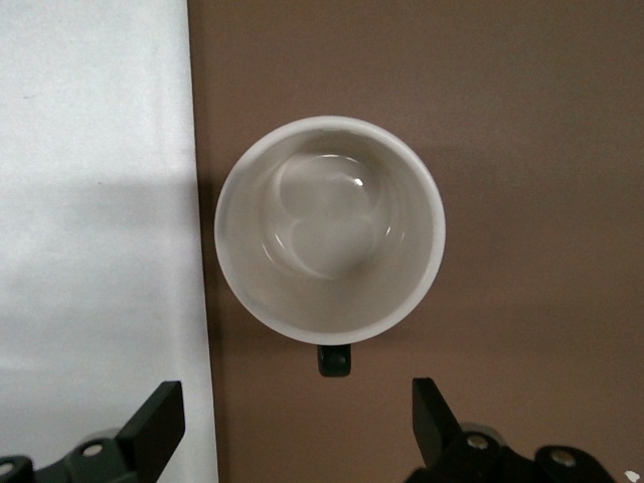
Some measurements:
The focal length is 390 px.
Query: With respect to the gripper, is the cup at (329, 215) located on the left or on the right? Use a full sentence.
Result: Relative to the end effector, the cup at (329, 215) falls on the right.
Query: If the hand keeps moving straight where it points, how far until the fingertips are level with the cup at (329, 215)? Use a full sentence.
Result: For the fingertips to be even with the cup at (329, 215), the arm must advance 8.8 cm.
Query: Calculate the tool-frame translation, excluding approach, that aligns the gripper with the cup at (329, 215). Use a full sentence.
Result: Aligning the claw with the cup at (329, 215) in the gripper's frame takes 1.5 cm to the right and 6.7 cm up.
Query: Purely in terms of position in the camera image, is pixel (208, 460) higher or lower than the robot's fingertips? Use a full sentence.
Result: Pixel (208, 460) is lower in the camera image.
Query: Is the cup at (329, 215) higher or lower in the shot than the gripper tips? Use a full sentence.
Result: The cup at (329, 215) is higher in the shot.
